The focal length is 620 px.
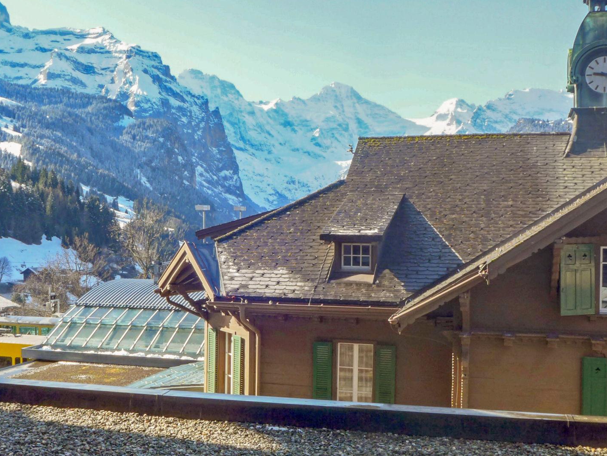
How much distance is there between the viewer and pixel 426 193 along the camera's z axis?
16.5m

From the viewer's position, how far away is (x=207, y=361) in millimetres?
17061

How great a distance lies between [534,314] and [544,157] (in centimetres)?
600

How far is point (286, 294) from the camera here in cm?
1397

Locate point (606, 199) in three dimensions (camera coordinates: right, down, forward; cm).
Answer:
(560, -52, 1168)

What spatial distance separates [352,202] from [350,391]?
4908 mm

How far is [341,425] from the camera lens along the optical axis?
309 inches

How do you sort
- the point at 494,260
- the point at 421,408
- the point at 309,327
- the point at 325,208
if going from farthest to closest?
the point at 325,208 → the point at 309,327 → the point at 494,260 → the point at 421,408

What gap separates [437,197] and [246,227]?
5.10m

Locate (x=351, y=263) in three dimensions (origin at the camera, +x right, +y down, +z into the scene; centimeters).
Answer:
(114, 84, 1473)

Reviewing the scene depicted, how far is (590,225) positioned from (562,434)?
20.3 ft

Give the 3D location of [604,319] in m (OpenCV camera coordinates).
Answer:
(5.93, 1.80, 12.47)

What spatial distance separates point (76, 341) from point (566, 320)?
71.2 feet

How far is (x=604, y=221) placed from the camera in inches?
493

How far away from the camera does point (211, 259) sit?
51.8ft

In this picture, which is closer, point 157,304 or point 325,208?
point 325,208

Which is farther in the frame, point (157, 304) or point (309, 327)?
point (157, 304)

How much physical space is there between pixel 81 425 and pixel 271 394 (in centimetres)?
680

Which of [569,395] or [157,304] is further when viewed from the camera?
[157,304]

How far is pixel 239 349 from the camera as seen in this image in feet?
49.8

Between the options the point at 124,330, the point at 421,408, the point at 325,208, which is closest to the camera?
the point at 421,408

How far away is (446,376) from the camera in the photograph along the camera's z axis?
44.2 feet

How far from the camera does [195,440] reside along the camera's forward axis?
739 cm
